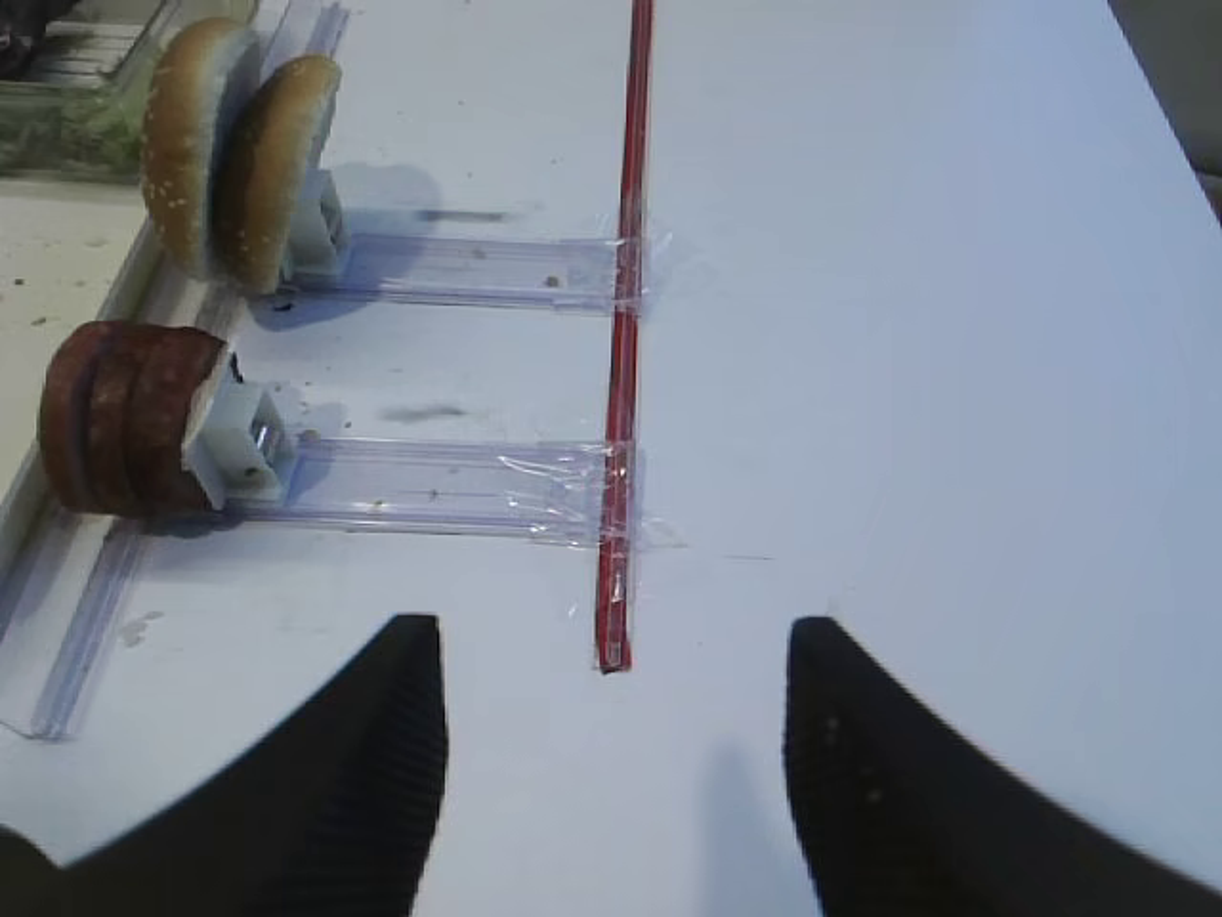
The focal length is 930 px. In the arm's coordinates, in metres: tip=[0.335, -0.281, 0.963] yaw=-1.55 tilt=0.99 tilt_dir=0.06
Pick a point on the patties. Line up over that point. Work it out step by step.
Patties: at (125, 415)
Spot straight below the gripper: (645, 904)
Gap right in the picture: about -0.152 m
Gap up in the picture: about 0.124 m
Picture right, in the arm's axes = (cos(yaw), sin(yaw)) = (cos(-1.55), sin(-1.55)) = (0.021, -1.000)
Picture up, in the arm's axes = (-sin(yaw), cos(yaw)) = (1.000, 0.021)
Move = gap right * picture right + gap up * picture up = -0.152 * (0.021, -1.000) + 0.124 * (1.000, 0.021) = (0.121, 0.155) m
New position = tip + move = (0.335, -0.281) + (0.121, 0.155) = (0.456, -0.126) m
Length of the move = sqrt(0.121^2 + 0.155^2) = 0.197 m
Lined up before the move (within 0.02 m)? 0.197 >= 0.02, so no
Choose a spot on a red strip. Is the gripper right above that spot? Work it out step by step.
Red strip: at (623, 289)
Spot straight below the gripper: (645, 904)
Gap right in the picture: about -0.005 m
Gap up in the picture: about 0.235 m
Picture right, in the arm's axes = (cos(yaw), sin(yaw)) = (cos(-1.55), sin(-1.55)) = (0.021, -1.000)
Picture up, in the arm's axes = (-sin(yaw), cos(yaw)) = (1.000, 0.021)
Move = gap right * picture right + gap up * picture up = -0.005 * (0.021, -1.000) + 0.235 * (1.000, 0.021) = (0.235, 0.010) m
New position = tip + move = (0.335, -0.281) + (0.235, 0.010) = (0.570, -0.271) m
Length of the move = sqrt(0.235^2 + 0.010^2) = 0.235 m
Lined up (within 0.02 m)? 0.235 >= 0.02, so no
